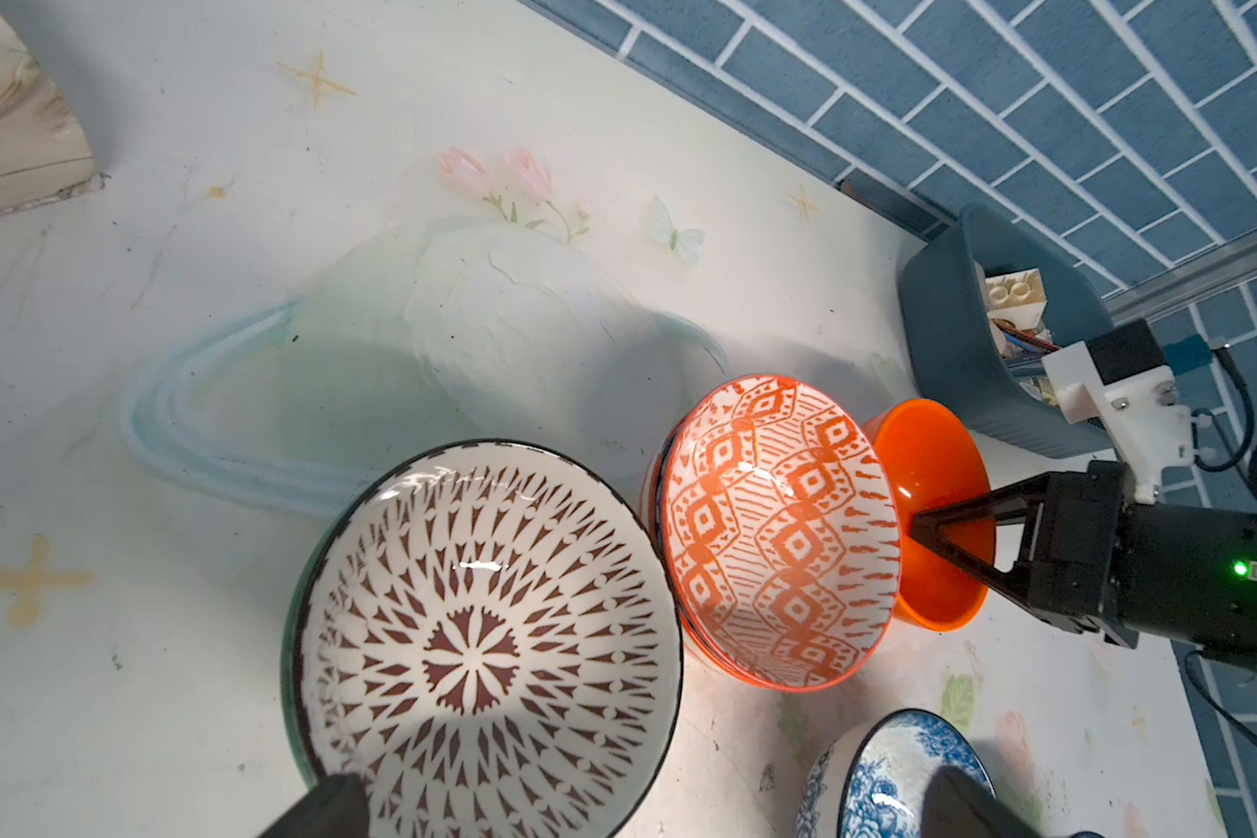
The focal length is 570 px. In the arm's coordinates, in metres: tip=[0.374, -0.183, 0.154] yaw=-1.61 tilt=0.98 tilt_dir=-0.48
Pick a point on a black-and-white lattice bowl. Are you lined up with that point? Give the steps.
Black-and-white lattice bowl: pixel (487, 658)
Where the gripper would land if lowered straight down: (449, 741)
Error right in the image ≈ 0.012 m
Error up in the image ≈ 0.023 m
Image right, in the arm's axes = (cos(yaw), sin(yaw)) = (cos(-1.61), sin(-1.61)) = (-0.039, -0.999)
Image up, in the arm's axes = (-sin(yaw), cos(yaw)) = (0.999, -0.039)
Move = error right × image right + error up × image up = 0.012 × (-0.039, -0.999) + 0.023 × (0.999, -0.039) = (0.023, -0.013) m
Goal = tip + move = (0.374, -0.183) + (0.023, -0.013) = (0.397, -0.196) m
Length of the move = √(0.023² + (-0.013)²) = 0.026 m
Lined up (within 0.02 m)? 0.026 ≥ 0.02, so no
